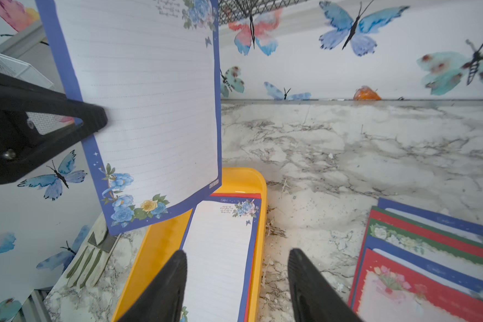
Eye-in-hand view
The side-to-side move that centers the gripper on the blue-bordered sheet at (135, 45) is 7.2 cm left.
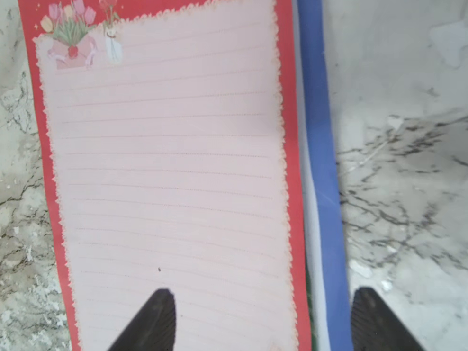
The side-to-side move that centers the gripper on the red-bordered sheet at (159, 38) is 5.1 cm left.
